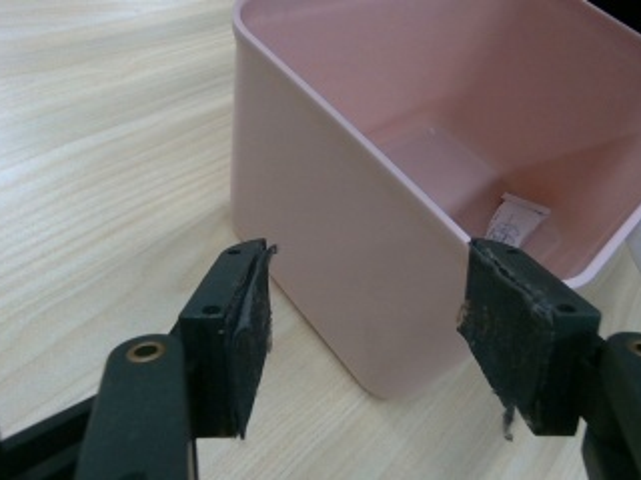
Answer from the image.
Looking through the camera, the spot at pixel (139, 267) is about 232 millimetres away.
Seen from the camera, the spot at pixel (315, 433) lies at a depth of 202 millimetres.
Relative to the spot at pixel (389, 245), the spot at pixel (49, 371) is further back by 44 millimetres.
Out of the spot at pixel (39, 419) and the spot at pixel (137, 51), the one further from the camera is the spot at pixel (137, 51).
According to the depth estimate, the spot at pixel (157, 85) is 320 millimetres from the camera.
